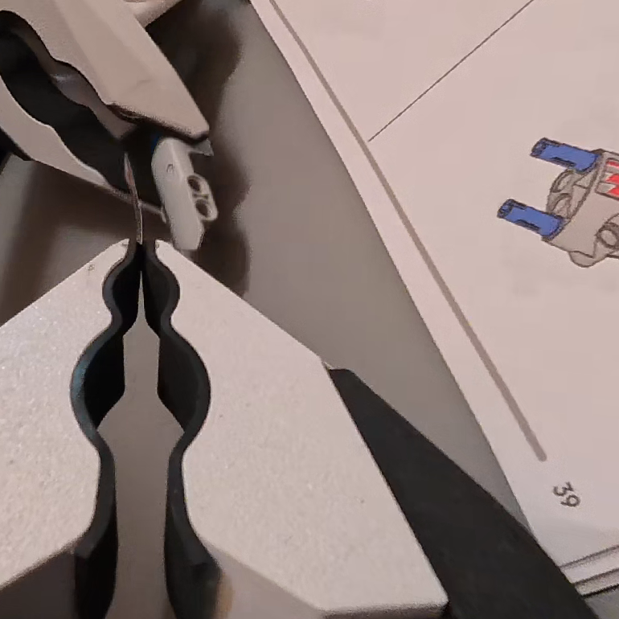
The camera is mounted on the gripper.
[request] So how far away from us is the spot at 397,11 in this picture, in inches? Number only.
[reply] 6.7
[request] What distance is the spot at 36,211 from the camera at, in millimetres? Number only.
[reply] 284
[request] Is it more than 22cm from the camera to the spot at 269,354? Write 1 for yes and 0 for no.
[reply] 0
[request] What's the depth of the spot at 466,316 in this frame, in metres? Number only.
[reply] 0.131
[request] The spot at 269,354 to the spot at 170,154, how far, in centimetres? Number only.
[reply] 9.1
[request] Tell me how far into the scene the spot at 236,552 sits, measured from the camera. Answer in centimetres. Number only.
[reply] 7.0
